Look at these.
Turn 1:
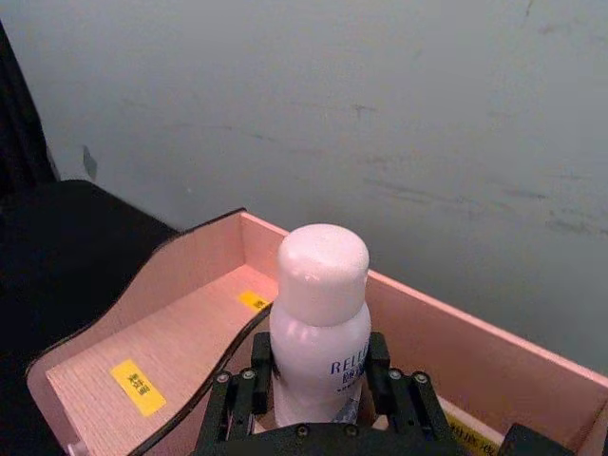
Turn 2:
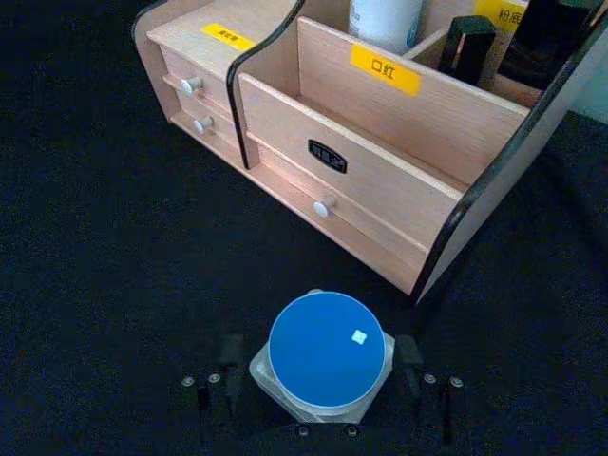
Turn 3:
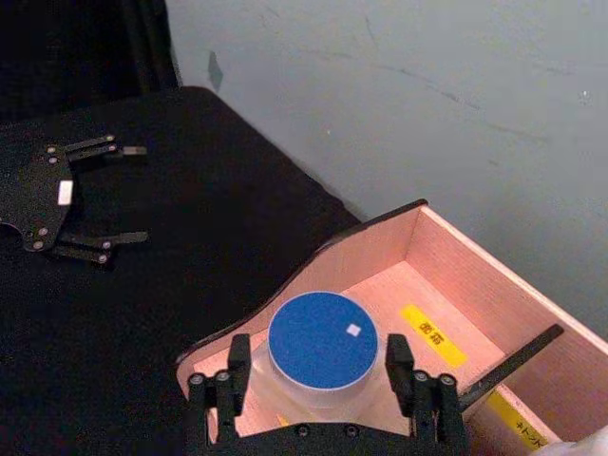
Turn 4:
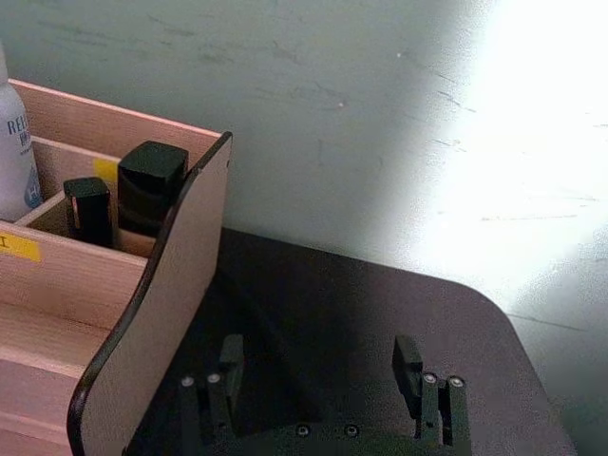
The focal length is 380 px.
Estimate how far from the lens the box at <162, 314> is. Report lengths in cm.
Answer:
Maybe 21.8 cm.
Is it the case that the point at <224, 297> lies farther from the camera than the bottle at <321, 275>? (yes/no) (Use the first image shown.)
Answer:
yes
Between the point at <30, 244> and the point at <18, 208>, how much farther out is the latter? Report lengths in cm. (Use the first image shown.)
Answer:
Close to 11.1 cm.
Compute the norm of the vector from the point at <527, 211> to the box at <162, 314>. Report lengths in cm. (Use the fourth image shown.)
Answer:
~36.2 cm
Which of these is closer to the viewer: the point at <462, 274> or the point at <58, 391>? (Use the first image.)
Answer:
The point at <58, 391> is closest.
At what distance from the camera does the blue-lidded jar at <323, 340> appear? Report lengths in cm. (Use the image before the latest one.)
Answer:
Close to 17.6 cm.
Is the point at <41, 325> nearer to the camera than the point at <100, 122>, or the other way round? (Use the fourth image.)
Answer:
Should be the point at <41, 325>.
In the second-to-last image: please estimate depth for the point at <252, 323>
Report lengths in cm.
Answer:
About 23.5 cm from the camera.
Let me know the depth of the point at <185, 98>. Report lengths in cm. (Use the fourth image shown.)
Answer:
Somewhere near 34.9 cm.
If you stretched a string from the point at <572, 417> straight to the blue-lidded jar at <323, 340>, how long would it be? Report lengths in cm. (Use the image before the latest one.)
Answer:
That's roughly 15.4 cm.
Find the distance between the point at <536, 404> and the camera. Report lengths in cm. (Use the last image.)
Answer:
Estimated at 30.5 cm.
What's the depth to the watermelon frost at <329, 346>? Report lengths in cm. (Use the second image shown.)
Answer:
It's roughly 16.4 cm from the lens.
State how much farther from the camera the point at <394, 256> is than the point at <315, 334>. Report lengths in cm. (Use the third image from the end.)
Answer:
7.9 cm farther.
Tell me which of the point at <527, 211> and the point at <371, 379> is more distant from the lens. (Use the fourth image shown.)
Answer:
I think the point at <527, 211>.
